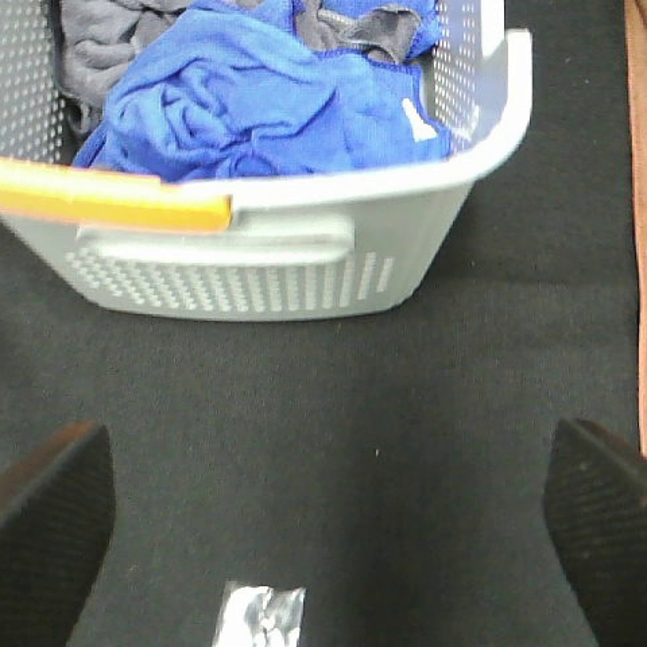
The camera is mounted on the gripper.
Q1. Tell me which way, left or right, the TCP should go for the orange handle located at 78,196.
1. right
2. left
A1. 2

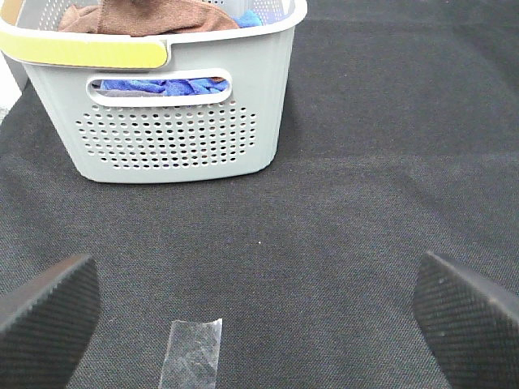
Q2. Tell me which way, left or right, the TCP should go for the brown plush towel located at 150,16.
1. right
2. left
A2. 2

